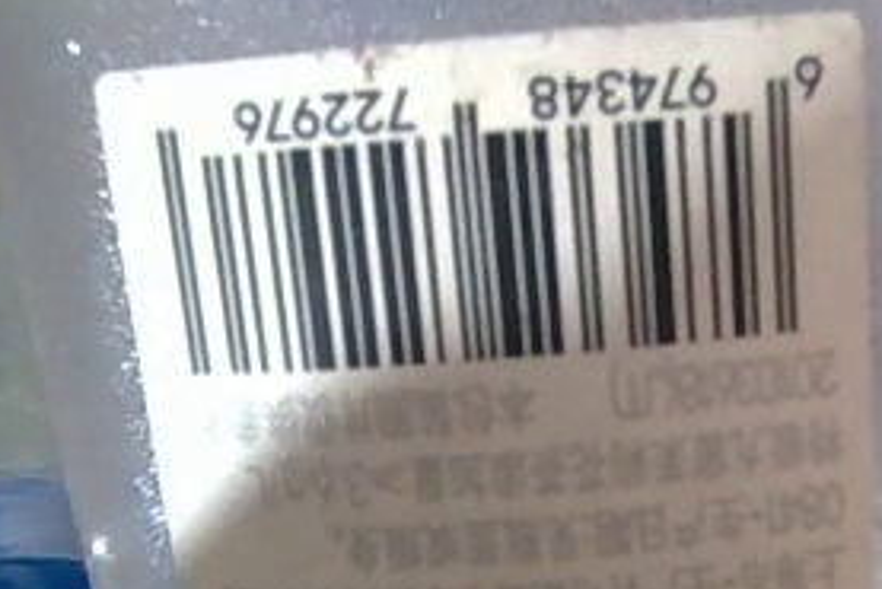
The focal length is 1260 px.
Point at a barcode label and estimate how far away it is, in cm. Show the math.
Location: (469, 243)
Edges: (174, 255), (793, 206)
Apparent size = √((793 − 174)² + (255 − 206)²) = 621 px
Physical size ≈ 2.8 cm
Distance = focal length × physical size ÷ apparent size = 1260 × 2.8 ÷ 621 = 5.7 cm
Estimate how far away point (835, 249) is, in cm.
5.8
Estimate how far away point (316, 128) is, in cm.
5.6
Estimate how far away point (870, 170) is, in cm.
5.8
